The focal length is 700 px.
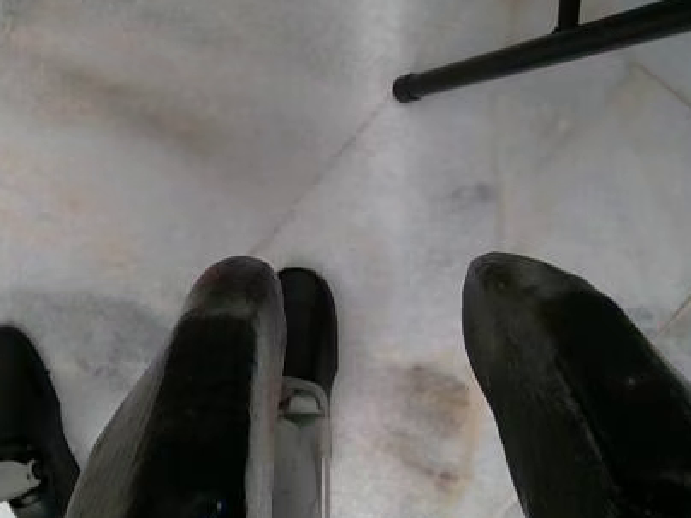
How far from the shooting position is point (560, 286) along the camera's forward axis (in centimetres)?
8.2

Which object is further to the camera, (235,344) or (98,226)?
(98,226)

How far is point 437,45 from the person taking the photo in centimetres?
61.7

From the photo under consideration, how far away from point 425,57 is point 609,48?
0.217 meters

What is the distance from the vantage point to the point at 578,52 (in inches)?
17.46

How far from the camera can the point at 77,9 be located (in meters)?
0.622

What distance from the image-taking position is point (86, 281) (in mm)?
637

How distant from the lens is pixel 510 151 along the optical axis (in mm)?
626

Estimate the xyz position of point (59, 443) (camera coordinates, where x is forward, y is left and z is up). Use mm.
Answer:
(638, 269, -174)

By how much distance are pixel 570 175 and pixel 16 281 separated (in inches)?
20.60

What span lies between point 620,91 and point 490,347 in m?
0.599

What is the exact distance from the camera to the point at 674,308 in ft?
2.102

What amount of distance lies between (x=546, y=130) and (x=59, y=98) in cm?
45.0

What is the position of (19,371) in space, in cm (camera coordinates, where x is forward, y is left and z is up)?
(62.1, 30.0, -10.5)

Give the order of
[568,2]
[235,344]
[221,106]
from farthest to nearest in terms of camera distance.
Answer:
[221,106] → [568,2] → [235,344]

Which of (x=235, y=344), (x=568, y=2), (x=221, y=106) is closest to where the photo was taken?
(x=235, y=344)

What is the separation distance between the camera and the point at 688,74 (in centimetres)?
62.3

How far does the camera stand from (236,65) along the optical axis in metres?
0.622

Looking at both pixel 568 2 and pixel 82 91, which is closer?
pixel 568 2

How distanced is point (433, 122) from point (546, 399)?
57.1 cm

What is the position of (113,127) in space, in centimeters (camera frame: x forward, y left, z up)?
(62.8, 21.6, 12.2)

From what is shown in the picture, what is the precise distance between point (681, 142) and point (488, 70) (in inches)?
8.89

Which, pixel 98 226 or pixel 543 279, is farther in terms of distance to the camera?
pixel 98 226
